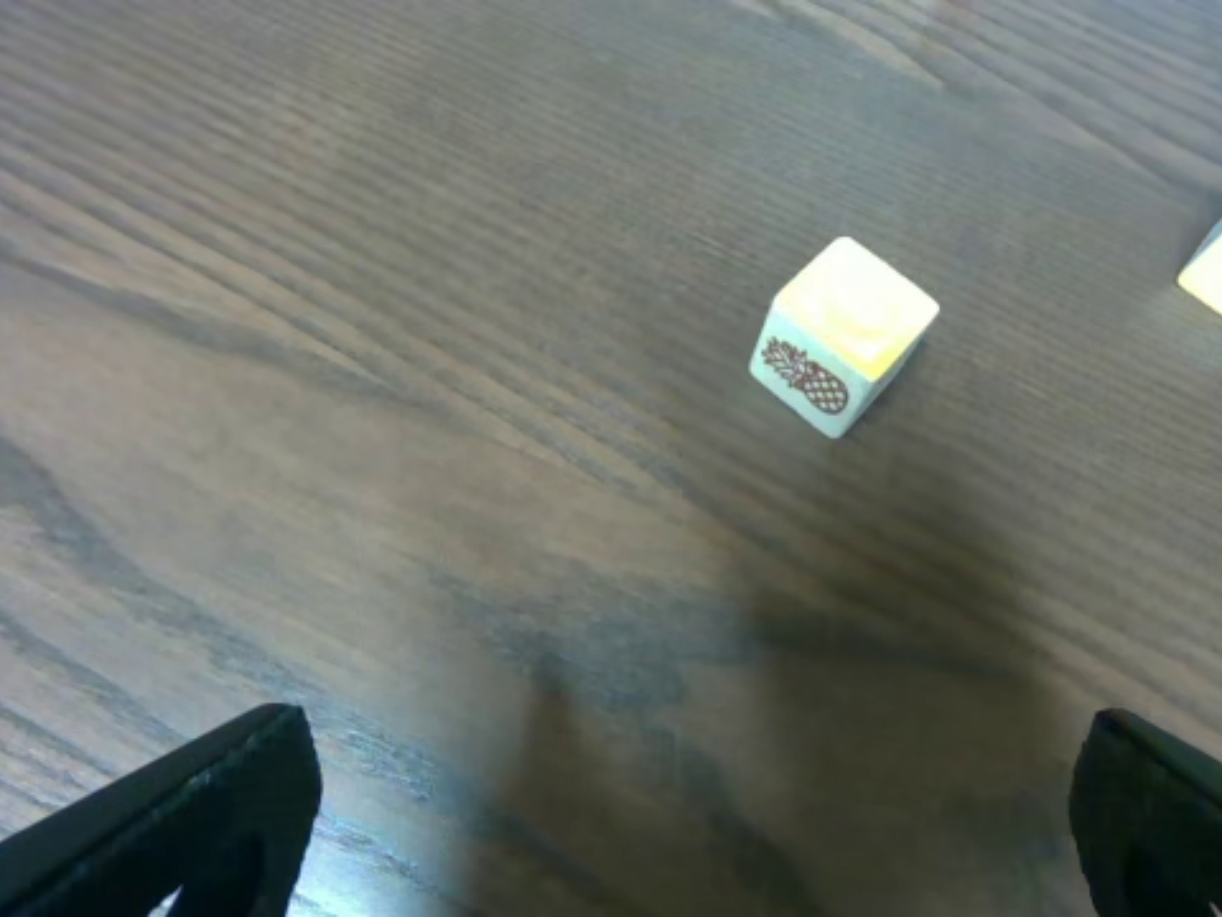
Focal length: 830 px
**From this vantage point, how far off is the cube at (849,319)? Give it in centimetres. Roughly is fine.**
18 cm

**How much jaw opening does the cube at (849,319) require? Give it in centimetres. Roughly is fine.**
3 cm

